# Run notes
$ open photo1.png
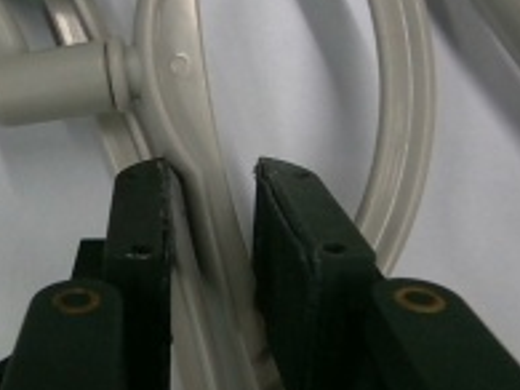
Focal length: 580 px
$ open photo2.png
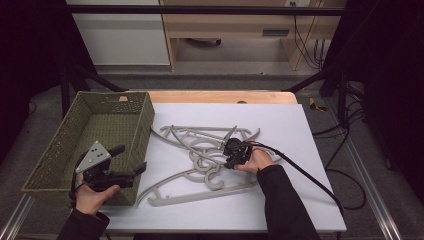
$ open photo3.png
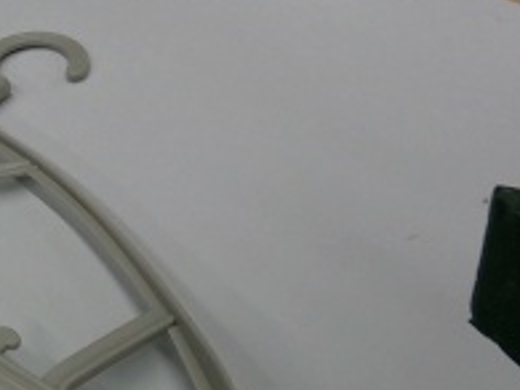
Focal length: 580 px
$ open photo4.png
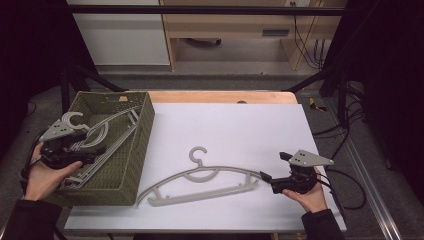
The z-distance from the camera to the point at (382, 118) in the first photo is 100 millimetres.
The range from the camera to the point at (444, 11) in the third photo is 385 millimetres.
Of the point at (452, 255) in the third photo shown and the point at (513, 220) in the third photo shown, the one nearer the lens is the point at (513, 220) in the third photo shown.
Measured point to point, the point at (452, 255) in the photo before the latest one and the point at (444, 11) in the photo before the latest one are 193 millimetres apart.
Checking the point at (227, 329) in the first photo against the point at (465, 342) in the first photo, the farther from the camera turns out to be the point at (227, 329) in the first photo.
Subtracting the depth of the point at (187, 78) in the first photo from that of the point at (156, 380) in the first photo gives -20 millimetres.
